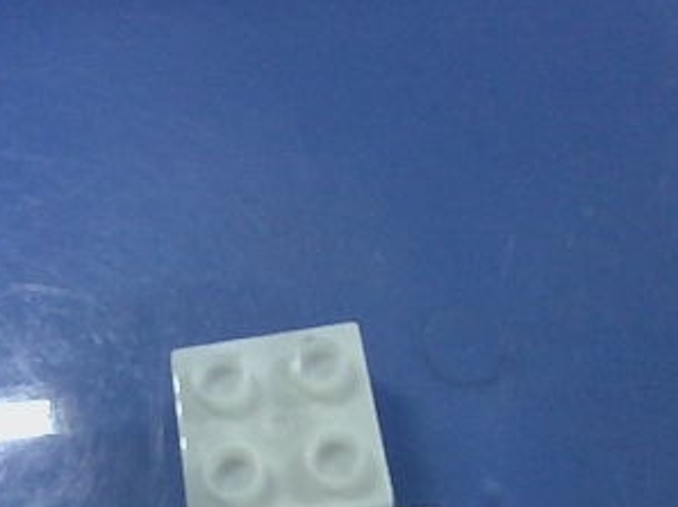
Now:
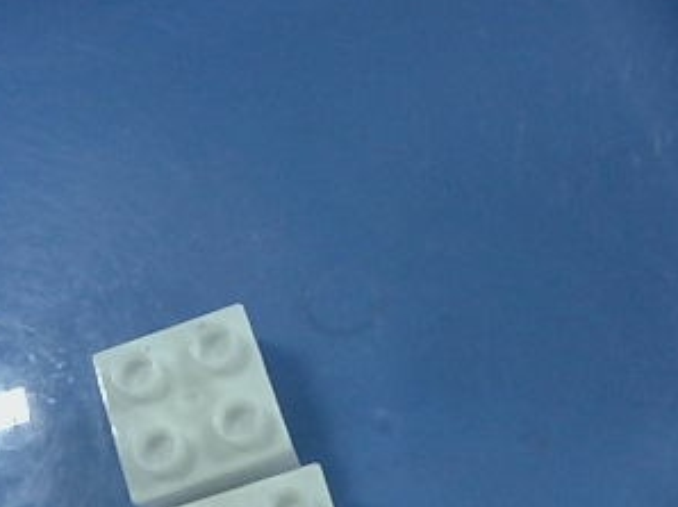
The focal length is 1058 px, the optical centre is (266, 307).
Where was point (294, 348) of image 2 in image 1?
[403, 391]
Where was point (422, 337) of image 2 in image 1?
[554, 408]
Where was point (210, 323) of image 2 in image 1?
[319, 338]
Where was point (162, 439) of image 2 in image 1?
[240, 464]
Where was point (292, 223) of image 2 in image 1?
[423, 250]
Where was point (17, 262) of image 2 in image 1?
[102, 231]
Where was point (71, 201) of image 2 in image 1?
[176, 176]
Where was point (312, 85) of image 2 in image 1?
[471, 103]
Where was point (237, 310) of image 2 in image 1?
[351, 330]
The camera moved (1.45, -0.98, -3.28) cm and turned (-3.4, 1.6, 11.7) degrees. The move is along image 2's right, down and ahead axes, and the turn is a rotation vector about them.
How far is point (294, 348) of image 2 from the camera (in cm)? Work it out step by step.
In image 1: (403, 391)
Lens distortion: small
Without the rotation = (403, 391) rotated by (3.4, -1.6, -11.7) degrees = (381, 302)
Disparity in x = 381 - 294 = 87 px
Pixels from centre = 381 - 266 = 115 px
Depth = (focal length · move right - pixels from centre · move ahead) / disparity = (1058 · 1.45 - 115 · (-3.28)) / 87 = (1534.1 - (-377.2)) / 87 = 1911.3 / 87 = 22.0 cm
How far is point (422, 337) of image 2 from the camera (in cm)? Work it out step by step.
In image 1: (554, 408)
Lens distortion: small
Without the rotation = (554, 408) rotated by (3.4, -1.6, -11.7) degrees = (530, 288)
Disparity in x = 530 - 422 = 108 px
Pixels from centre = 530 - 266 = 264 px
Depth = (focal length · move right - pixels from centre · move ahead) / disparity = (1058 · 1.45 - 264 · (-3.28)) / 108 = (1534.1 - (-865.92)) / 108 = 2400.02 / 108 = 22.2 cm
